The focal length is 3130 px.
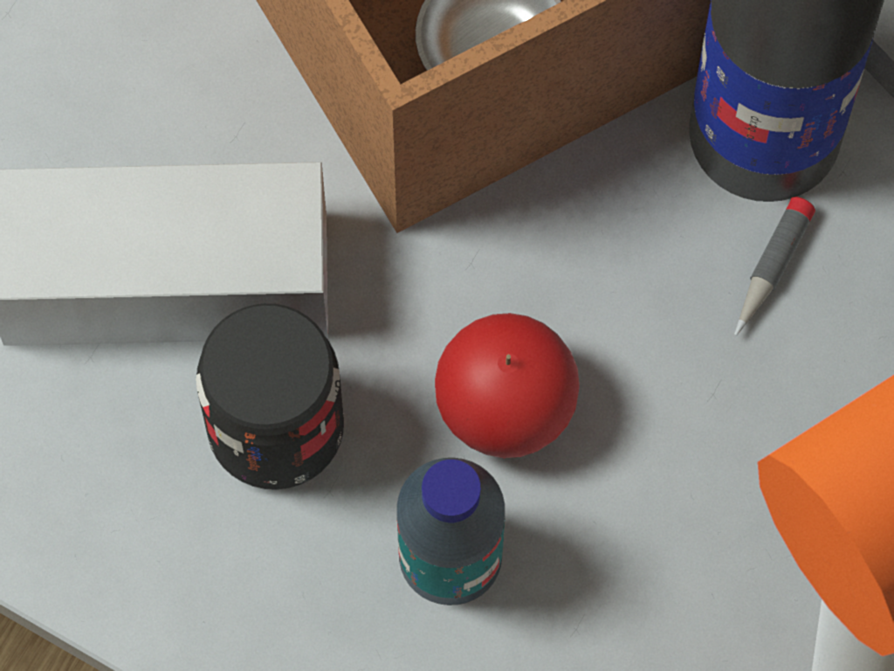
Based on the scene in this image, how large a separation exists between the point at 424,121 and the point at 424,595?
0.26 metres

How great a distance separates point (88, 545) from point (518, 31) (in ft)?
1.21

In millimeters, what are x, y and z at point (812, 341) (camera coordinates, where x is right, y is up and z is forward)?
(205, -3, 1759)

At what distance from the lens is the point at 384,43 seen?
5.968 feet

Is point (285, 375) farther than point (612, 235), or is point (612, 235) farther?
point (612, 235)

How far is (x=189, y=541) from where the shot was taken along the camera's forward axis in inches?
67.65

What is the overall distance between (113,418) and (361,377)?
0.459 feet

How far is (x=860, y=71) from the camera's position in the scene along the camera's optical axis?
1671 millimetres

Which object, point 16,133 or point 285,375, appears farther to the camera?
point 16,133

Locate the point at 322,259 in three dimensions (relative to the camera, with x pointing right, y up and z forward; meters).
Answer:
(-0.067, 0.041, 1.697)

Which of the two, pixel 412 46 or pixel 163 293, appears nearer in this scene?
pixel 163 293

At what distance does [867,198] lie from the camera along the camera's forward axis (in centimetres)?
178.9

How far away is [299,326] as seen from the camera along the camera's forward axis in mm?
1651

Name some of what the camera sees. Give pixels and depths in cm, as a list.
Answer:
- box (157, 249): 169.8 cm
- bottle (450, 530): 161.2 cm

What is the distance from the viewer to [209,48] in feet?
5.97

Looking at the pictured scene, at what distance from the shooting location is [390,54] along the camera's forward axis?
1.82m

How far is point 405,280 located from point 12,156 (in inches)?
9.39

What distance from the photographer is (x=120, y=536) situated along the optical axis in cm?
171.9
